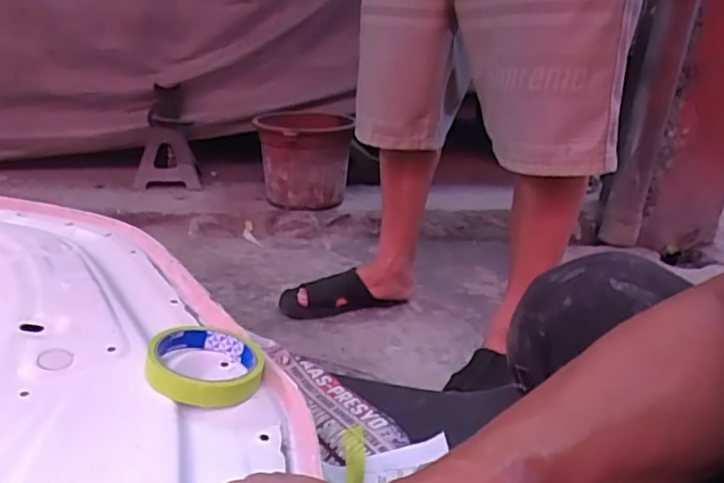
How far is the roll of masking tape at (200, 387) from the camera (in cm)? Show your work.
Edges: (144, 367), (264, 367)
True size ≈ 9.6 cm
Apparent size = 264 - 144 = 120 px
Focal length ≈ 600 px
Depth = focal length × true size / apparent size = 600 × 9.6 / 120 = 48.0 cm
